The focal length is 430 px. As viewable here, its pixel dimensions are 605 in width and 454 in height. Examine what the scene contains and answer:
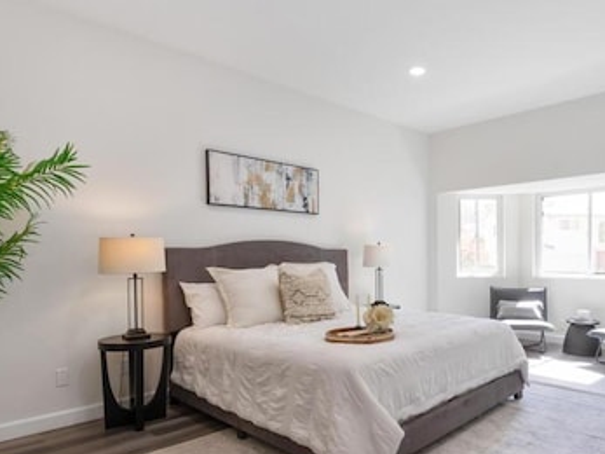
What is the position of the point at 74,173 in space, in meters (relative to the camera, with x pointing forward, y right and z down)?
(3.00, -1.37, -0.31)

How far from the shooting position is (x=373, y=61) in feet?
12.5

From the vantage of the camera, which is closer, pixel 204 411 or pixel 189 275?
pixel 204 411

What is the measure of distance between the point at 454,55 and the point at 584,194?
122 inches

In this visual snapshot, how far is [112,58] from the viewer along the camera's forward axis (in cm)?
358

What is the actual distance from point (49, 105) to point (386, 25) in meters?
2.39

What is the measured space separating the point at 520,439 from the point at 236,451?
1795 millimetres

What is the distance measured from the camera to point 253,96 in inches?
168

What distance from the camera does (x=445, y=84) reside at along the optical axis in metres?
4.17

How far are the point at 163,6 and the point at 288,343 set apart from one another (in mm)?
2396

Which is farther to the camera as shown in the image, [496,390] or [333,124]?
[333,124]

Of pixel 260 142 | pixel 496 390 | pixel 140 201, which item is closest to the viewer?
pixel 496 390

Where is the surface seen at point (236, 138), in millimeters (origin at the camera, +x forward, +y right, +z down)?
(4134, -546, -776)

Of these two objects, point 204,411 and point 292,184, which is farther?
point 292,184

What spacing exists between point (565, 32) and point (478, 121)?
224 centimetres

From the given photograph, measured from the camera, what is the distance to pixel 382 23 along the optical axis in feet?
10.4

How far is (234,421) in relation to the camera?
2809 mm

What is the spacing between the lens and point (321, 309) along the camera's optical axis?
3.56 metres

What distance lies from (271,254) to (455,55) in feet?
7.87

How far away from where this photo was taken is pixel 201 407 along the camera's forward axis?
10.4 ft

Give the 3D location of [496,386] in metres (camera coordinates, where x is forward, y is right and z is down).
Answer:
(2.90, 1.44, 1.19)

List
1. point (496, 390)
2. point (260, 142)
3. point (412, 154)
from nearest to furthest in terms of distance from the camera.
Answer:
point (496, 390), point (260, 142), point (412, 154)

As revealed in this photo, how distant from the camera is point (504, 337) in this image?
303 cm
